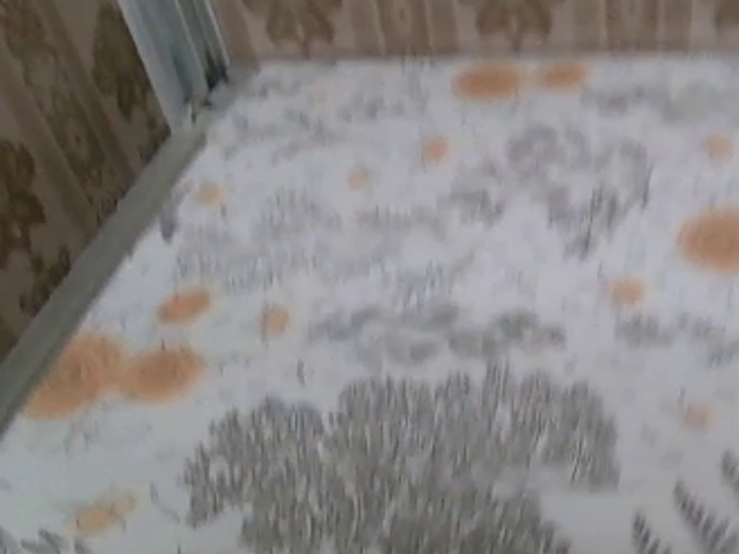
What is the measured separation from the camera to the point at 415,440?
31.6 cm

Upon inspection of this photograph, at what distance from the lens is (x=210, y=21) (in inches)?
23.24

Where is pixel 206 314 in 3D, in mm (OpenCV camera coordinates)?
(-70, 16, 390)

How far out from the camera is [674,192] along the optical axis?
1.271 ft

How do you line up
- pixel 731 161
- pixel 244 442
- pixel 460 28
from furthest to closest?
1. pixel 460 28
2. pixel 731 161
3. pixel 244 442

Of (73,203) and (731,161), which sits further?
(73,203)

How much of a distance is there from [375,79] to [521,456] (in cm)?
28.2

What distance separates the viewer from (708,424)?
294mm

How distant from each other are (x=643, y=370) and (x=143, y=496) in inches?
7.38

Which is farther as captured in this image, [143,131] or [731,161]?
[143,131]

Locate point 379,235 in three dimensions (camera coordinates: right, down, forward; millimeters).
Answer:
(5, -19, 407)

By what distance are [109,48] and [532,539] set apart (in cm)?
41.1

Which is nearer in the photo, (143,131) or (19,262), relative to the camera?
(19,262)

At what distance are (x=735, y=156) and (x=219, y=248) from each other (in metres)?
0.25

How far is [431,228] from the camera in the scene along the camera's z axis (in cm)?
40.2

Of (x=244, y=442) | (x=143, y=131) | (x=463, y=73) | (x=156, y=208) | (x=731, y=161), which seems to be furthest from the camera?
(x=143, y=131)

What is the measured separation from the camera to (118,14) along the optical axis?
1.823 ft

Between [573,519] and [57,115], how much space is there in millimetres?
373

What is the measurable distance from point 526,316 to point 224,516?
0.452 ft

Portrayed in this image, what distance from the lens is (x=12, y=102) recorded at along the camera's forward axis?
47.5cm

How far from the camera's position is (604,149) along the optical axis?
0.42m

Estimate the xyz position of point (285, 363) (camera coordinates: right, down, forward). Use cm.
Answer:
(-3.3, 3.5, 35.8)

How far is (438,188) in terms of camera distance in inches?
16.74
